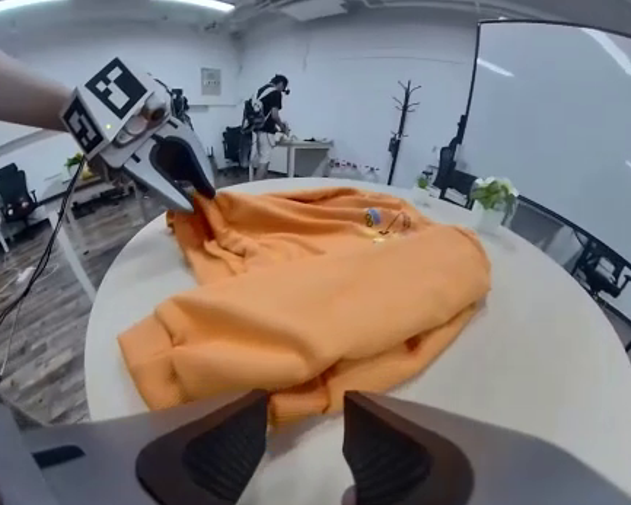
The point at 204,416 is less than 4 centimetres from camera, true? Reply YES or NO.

NO

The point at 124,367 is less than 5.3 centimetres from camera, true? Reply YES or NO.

NO

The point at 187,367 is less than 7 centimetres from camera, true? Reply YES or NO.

NO

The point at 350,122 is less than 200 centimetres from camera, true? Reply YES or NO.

NO

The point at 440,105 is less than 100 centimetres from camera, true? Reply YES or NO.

NO

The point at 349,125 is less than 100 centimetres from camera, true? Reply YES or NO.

NO

